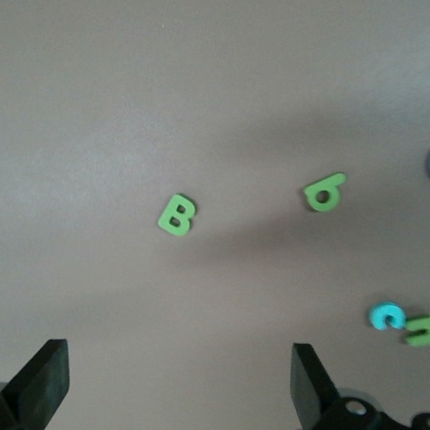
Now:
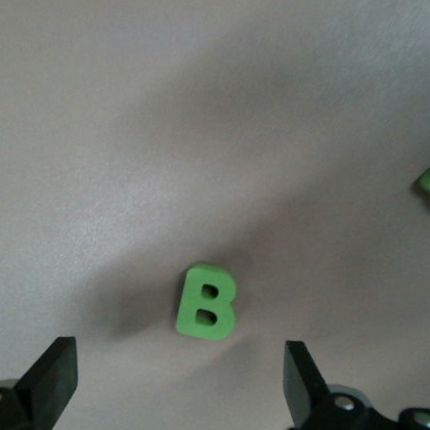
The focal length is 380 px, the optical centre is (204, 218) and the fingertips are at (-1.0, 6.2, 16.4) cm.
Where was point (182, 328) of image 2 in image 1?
[161, 224]
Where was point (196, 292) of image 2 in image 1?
[174, 208]
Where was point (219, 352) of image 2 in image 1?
[179, 242]
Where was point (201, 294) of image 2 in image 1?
[176, 209]
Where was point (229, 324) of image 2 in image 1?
[186, 229]
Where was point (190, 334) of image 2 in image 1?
[164, 229]
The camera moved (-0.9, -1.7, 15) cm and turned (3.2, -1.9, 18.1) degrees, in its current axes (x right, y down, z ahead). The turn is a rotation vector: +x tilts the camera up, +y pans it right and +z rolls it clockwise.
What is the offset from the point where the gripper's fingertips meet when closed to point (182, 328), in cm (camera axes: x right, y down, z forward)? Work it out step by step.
In image 1: (161, 224)
Lens distortion: small
With the camera's turn undone = (161, 224) rotated by (-3.2, 1.9, -18.1) degrees = (181, 256)
Disparity in y = 256 − 328 = -72 px
Pixels from centre = 256 − 218 = 38 px
Depth = (focal length × move down − pixels from centre × move ahead) ÷ disparity = (380 × (-1.7) − 38 × 15) ÷ (-72) = (-646 − 570) ÷ (-72) = -1216 ÷ (-72) = 16.9 cm
Right of the camera = (x − centre x) × depth ÷ focal length = (182 − 204) × 16.9 ÷ 380 = -1.0 cm
Down from the camera = (y − centre y) × depth ÷ focal length = (328 − 218) × 16.9 ÷ 380 = 4.9 cm
Offset = (right, down, depth) − fingertips = (-1.0, 4.9, 16.9) − (-1.0, 6.2, 16.4) = (0.0, -1.3, 0.5) cm
Is that point where the fingertips would close? maybe
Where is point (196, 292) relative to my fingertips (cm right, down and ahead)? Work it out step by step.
In image 1: (174, 208)
Lens distortion: small
With the camera's turn undone = (174, 208) rotated by (-3.2, 1.9, -18.1) degrees = (188, 237)
Disparity in y = 237 − 292 = -55 px
Pixels from centre = 237 − 218 = 19 px
Depth = (focal length × move down − pixels from centre × move ahead) ÷ disparity = (380 × (-1.7) − 19 × 15) ÷ (-55) = (-646 − 285) ÷ (-55) = -931 ÷ (-55) = 16.9 cm
Right of the camera = (x − centre x) × depth ÷ focal length = (196 − 204) × 16.9 ÷ 380 = -0.4 cm
Down from the camera = (y − centre y) × depth ÷ focal length = (292 − 218) × 16.9 ÷ 380 = 3.3 cm
Offset = (right, down, depth) − fingertips = (-0.4, 3.3, 16.9) − (-1.0, 6.2, 16.4) = (0.6, -2.9, 0.5) cm
Is that point where the fingertips would close? no
